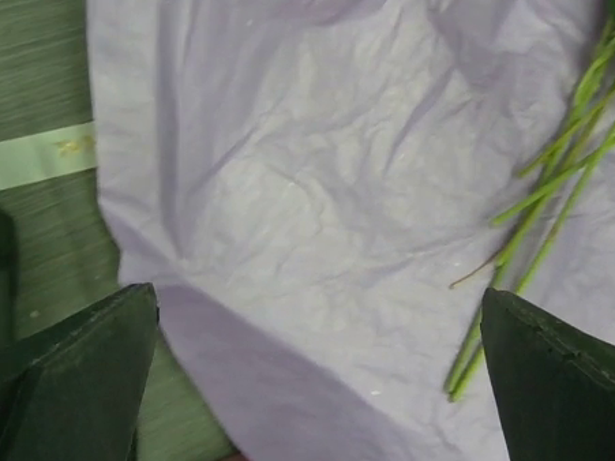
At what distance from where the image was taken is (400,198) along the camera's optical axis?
38.0 centimetres

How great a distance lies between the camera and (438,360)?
0.39 m

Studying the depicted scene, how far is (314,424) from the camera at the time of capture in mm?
301

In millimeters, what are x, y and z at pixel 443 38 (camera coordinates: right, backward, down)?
(88, -375, -124)

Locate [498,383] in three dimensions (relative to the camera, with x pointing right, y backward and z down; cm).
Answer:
(4.3, -13.3, 3.5)

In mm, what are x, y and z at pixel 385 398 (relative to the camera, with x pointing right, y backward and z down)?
(49, -371, 106)

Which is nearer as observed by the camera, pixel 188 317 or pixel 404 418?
pixel 188 317

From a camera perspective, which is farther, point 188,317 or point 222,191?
point 222,191

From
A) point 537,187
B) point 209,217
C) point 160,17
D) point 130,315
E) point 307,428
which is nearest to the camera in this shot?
point 130,315

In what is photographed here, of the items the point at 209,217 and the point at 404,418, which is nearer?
the point at 209,217

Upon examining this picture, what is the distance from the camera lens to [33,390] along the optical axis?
88mm

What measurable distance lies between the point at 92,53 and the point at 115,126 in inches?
1.34

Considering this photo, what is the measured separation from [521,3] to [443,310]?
235 mm

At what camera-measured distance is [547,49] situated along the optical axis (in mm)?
430

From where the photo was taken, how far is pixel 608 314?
16.81 inches

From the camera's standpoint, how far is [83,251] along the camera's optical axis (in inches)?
12.91

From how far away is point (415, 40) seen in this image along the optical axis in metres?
0.36

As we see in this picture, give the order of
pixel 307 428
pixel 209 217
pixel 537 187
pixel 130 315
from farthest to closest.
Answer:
pixel 537 187
pixel 209 217
pixel 307 428
pixel 130 315

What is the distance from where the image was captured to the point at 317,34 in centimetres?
33.2

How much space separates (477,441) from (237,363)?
186 millimetres

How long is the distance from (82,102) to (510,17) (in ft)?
0.99

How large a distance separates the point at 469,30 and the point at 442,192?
0.368 feet

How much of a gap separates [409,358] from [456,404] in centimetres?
4.6
